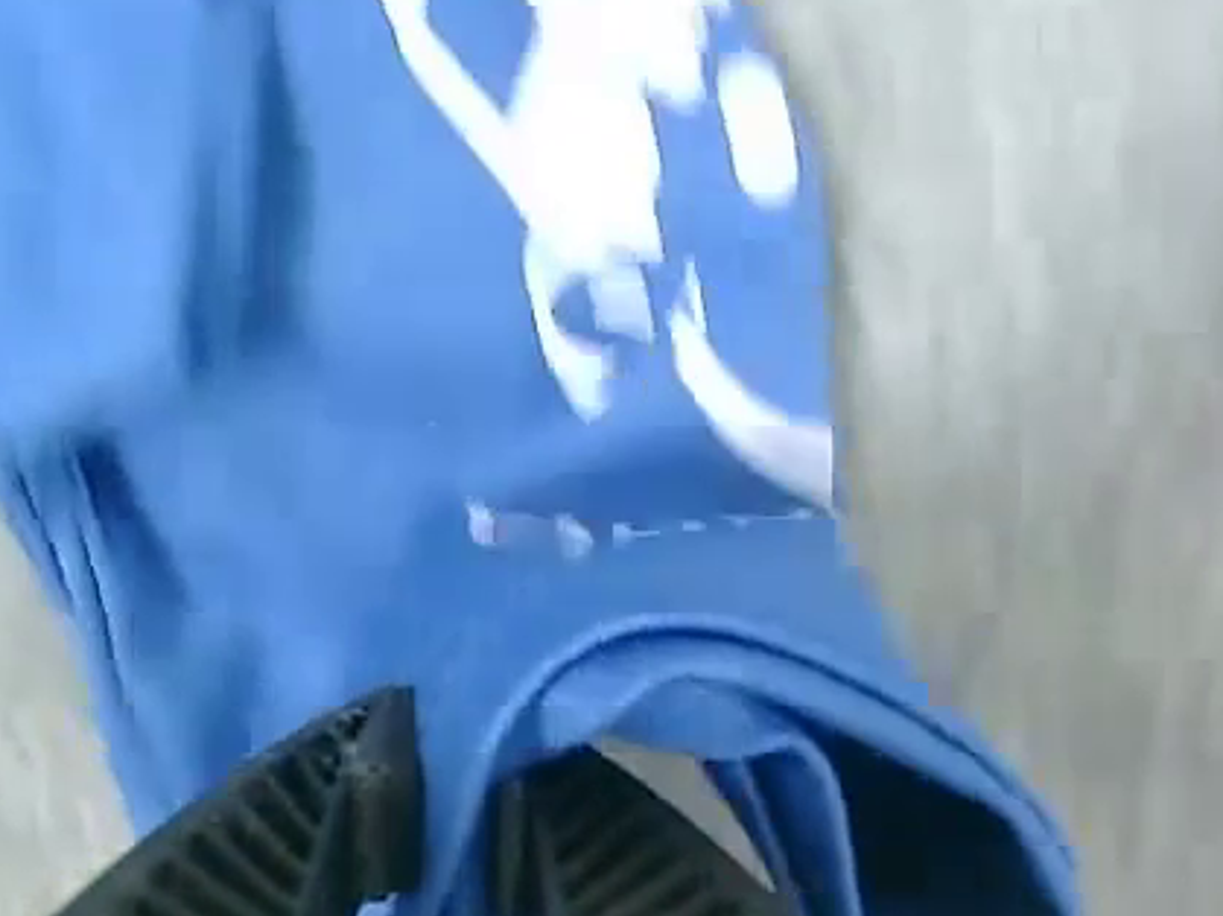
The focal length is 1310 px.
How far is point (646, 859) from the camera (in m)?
0.105
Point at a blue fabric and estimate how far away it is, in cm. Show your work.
Location: (316, 196)
Endpoints: (37, 560), (803, 136)
Size in the image = √((803 - 37)² + (560 - 136)²) = 876 px
Physical size ≈ 14.0 cm
Distance = focal length · physical size / size in the image = 1310 · 14.0 / 876 = 20.9 cm
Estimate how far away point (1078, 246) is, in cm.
22.3
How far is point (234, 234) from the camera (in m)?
0.195
